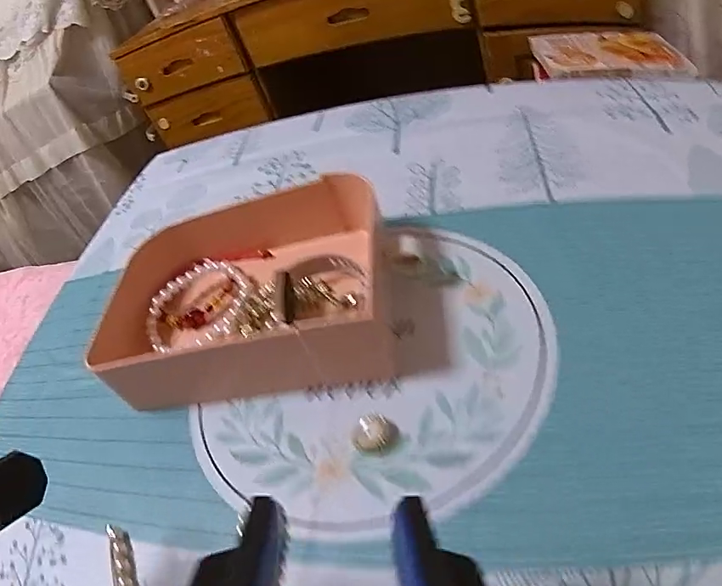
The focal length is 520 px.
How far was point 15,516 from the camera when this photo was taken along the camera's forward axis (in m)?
0.120

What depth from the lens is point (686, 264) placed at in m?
0.257

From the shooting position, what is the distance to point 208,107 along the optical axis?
46.50 inches

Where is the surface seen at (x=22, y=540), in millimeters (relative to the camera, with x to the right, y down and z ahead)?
(-216, 149, 250)

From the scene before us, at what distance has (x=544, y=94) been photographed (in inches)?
17.05

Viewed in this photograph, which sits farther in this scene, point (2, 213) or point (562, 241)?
point (2, 213)

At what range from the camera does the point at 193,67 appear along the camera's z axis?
1099 mm

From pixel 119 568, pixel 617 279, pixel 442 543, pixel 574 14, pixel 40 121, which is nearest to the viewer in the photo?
pixel 442 543

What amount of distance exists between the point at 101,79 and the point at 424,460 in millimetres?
1372

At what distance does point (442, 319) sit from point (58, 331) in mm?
330

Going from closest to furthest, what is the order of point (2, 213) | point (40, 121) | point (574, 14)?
point (574, 14), point (40, 121), point (2, 213)

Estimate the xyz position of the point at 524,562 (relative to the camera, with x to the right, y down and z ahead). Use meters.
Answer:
(0.066, 0.104, 0.178)

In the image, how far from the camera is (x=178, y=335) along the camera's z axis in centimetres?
33.3

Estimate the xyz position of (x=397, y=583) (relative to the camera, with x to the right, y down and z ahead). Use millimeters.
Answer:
(16, 116, 186)

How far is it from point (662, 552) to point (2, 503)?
0.235m

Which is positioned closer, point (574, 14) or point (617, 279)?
point (617, 279)

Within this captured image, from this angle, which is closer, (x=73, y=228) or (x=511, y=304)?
(x=511, y=304)

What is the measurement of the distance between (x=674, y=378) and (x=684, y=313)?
0.043 metres

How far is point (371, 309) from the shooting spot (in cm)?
23.0

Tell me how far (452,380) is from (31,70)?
1.407 meters

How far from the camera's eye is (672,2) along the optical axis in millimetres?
726

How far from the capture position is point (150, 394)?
281 mm

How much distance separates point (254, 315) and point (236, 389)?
0.179 ft
